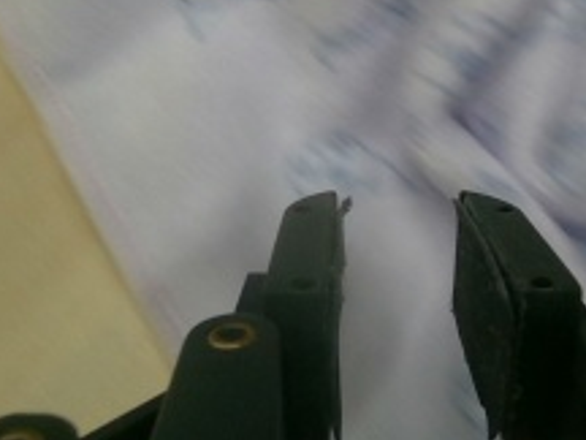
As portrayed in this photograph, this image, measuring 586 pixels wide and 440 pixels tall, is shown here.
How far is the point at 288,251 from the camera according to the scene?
0.285ft

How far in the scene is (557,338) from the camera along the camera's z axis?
71 mm

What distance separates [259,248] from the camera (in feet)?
0.417

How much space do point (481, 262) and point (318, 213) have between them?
2.8 cm

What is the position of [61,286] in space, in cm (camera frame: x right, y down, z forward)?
(-4.9, 1.4, 12.9)

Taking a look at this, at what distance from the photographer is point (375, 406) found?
0.101m

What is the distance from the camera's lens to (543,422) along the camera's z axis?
74mm

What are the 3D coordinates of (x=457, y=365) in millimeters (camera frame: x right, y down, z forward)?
(29, 26, 103)

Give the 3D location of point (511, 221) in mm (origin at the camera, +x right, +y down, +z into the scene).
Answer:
(34, 0, 89)

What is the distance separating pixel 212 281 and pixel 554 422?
0.221 ft

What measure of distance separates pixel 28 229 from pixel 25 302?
17 millimetres

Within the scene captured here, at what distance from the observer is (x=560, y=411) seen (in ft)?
0.241

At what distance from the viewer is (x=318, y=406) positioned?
0.075 meters

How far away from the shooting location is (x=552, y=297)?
7.1 cm

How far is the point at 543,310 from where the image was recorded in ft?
0.232
